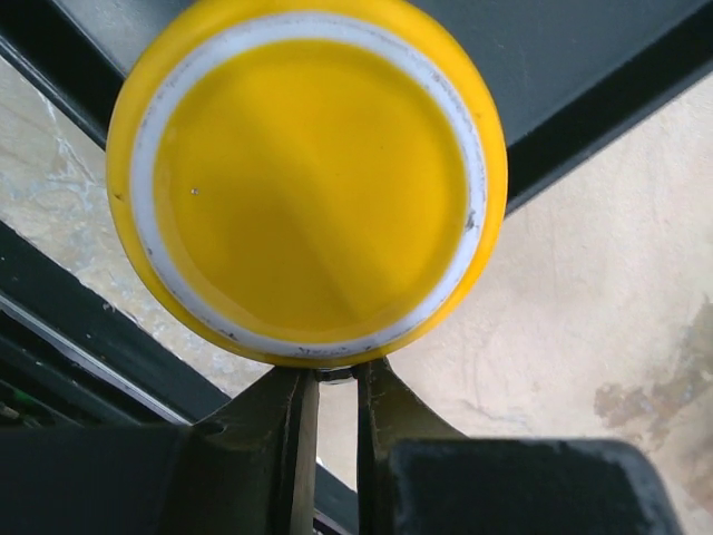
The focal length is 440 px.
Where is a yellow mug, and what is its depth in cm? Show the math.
Position in the image: (308, 166)
Edges: (108, 183), (506, 183)
Size in the image = 506 - 108 = 398 px
Actual size ≈ 7.9 cm
Distance from the camera = focal length * actual size / size in the image = 440 * 7.9 / 398 = 8.7 cm
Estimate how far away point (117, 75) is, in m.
0.149
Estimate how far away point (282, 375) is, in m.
0.102
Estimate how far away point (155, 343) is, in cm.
20.9
